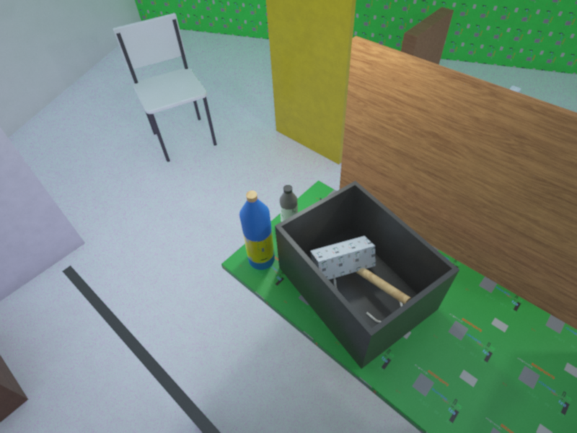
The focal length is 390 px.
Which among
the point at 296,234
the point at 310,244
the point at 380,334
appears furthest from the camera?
the point at 310,244

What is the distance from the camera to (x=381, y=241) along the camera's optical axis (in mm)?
1224

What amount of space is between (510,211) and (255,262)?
32.03 inches

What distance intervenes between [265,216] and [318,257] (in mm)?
200

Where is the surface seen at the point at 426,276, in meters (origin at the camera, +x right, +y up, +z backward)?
(0.391, -0.168, -1.108)

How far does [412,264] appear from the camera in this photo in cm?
114.2

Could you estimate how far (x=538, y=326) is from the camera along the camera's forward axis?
1.118m

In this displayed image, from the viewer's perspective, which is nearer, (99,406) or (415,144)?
(415,144)

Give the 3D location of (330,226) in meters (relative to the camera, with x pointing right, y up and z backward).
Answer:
(0.138, -0.032, -1.278)

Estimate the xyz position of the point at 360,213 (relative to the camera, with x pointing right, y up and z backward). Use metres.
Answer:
(0.230, 0.010, -1.256)

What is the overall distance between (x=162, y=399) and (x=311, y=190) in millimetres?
1248

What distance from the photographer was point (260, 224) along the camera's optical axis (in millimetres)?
1102

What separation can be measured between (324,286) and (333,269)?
163 mm

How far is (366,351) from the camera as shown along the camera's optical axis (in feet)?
3.156

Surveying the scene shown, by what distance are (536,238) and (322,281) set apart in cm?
72.6

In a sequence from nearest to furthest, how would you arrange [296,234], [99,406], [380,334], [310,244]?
[380,334] → [296,234] → [310,244] → [99,406]

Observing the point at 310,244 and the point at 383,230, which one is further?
the point at 310,244

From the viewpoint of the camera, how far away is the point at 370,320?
114.5cm

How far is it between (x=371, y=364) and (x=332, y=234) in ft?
1.421

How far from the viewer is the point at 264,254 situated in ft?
3.983

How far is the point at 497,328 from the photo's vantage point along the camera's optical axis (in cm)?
111.9

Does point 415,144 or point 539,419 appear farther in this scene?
point 415,144

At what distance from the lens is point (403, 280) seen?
122.4cm
